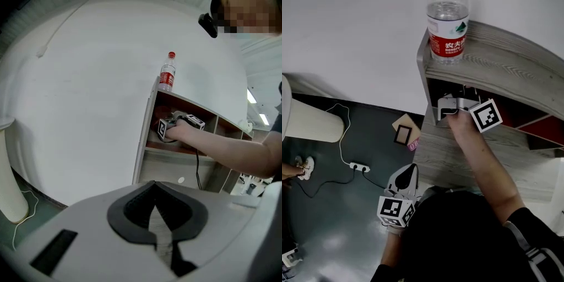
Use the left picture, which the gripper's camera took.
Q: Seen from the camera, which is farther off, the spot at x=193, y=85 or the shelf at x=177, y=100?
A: the spot at x=193, y=85
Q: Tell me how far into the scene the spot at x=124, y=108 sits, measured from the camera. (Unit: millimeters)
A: 394 mm
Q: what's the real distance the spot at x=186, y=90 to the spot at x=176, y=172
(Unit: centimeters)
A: 49.3 cm
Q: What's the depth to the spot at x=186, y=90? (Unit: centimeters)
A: 37.5 cm
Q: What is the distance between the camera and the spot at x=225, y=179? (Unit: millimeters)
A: 373 mm
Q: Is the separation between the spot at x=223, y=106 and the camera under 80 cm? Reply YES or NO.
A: YES
